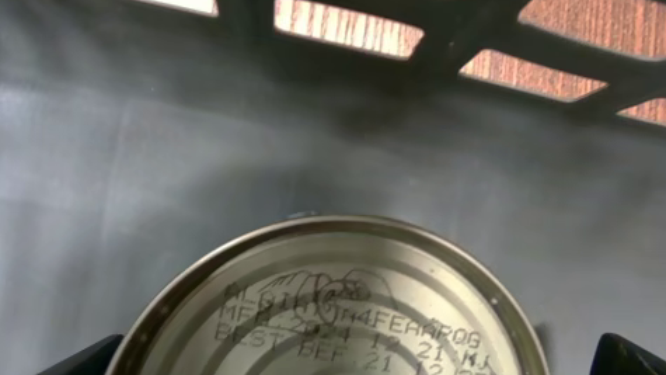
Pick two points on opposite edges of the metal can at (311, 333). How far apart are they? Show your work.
Physical size ≈ 6.9 cm
Edges: (128, 333), (533, 333)
Size in pixels = 533 − 128 = 405 px
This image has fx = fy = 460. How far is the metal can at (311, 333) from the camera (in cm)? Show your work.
Distance from the camera = focal length × physical size ÷ size in pixels = 460 × 6.9 ÷ 405 = 7.8 cm
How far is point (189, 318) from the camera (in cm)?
7.5
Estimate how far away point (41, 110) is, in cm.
9.8
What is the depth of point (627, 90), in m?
0.090
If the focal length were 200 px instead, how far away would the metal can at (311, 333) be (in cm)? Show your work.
Distance from the camera = focal length × physical size ÷ size in pixels = 200 × 6.9 ÷ 405 = 3.4 cm
